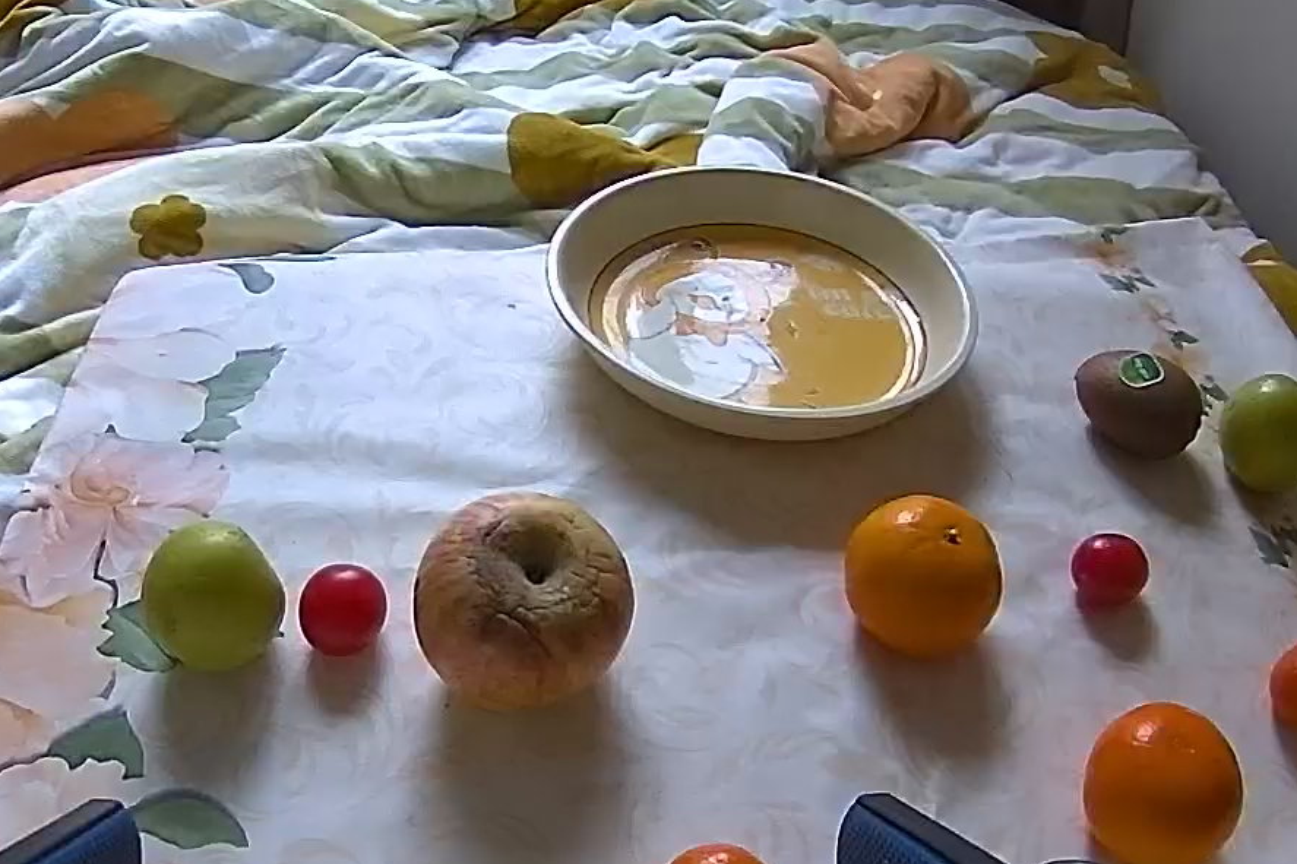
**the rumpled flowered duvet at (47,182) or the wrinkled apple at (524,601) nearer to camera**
the wrinkled apple

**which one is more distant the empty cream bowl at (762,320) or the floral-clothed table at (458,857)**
the empty cream bowl

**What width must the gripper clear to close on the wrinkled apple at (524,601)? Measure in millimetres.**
68 mm

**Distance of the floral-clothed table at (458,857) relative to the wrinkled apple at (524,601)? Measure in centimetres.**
8.2 cm

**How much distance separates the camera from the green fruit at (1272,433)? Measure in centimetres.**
39.0 cm

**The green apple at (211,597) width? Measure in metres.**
0.047 m

